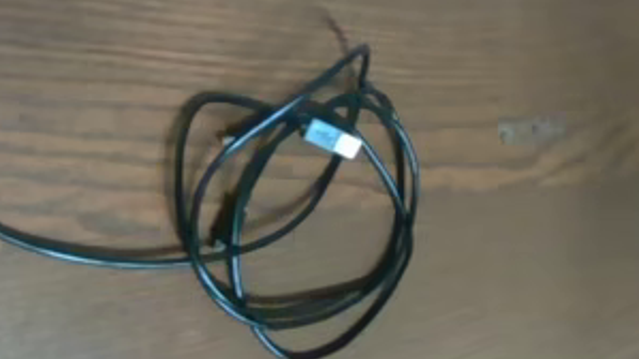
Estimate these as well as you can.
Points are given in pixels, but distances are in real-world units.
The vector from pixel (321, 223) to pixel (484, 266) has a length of 14.3 centimetres.
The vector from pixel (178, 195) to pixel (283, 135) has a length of 7.0 centimetres.
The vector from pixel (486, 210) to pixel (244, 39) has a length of 21.6 centimetres.
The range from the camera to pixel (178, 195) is 35.7 centimetres.
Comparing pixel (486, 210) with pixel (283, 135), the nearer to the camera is pixel (283, 135).
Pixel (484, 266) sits 48.8 centimetres from the camera.
